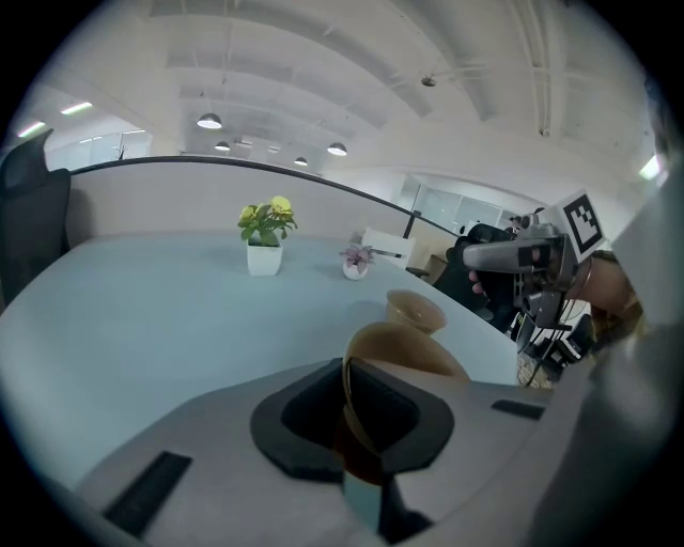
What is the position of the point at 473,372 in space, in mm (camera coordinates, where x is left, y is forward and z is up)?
(-216, 203, -163)

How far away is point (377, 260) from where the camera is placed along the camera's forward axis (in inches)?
25.53

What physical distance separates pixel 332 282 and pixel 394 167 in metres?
4.318

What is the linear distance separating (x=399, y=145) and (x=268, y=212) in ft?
14.941

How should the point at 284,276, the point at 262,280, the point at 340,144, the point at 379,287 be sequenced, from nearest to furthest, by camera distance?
the point at 262,280 → the point at 284,276 → the point at 379,287 → the point at 340,144

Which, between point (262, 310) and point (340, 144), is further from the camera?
point (340, 144)

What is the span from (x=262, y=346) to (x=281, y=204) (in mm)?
243

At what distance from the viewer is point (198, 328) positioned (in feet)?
0.516

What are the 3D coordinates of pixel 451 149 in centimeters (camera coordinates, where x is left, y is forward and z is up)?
(-215.6, 240.0, 257.0)

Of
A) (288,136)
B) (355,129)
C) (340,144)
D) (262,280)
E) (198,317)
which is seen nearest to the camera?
(198,317)

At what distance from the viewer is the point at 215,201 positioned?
438mm

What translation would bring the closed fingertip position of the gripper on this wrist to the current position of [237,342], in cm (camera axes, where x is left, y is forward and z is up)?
(13.7, 5.5, -2.7)

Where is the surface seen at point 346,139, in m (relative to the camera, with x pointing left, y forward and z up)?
(-0.058, 4.367, 4.491)

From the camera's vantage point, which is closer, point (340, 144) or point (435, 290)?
point (435, 290)

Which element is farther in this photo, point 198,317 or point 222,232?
point 222,232

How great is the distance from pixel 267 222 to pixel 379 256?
533 mm

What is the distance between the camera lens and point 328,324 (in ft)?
0.792

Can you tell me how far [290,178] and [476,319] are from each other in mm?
794

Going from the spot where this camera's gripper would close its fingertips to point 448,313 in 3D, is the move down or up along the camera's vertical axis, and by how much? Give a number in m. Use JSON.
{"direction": "down", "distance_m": 0.048}

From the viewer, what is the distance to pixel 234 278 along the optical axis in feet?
0.906

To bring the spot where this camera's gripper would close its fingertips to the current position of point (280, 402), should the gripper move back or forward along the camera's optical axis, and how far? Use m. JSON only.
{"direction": "back", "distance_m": 0.057}

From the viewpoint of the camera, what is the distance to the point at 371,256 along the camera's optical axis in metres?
0.386

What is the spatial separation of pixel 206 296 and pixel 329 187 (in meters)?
0.627

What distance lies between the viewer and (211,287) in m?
0.231

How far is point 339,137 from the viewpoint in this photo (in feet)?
13.739

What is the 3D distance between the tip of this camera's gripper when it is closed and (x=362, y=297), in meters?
0.236

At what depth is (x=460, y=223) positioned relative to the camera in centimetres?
387.3
